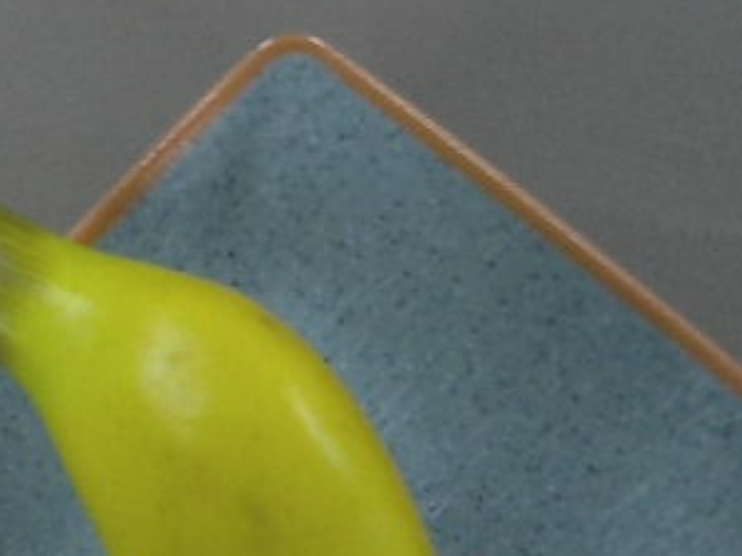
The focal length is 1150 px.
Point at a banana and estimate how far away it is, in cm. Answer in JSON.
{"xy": [243, 497], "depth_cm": 13.2}
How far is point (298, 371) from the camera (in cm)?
14.0
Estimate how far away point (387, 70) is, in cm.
25.6
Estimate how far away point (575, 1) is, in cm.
25.8
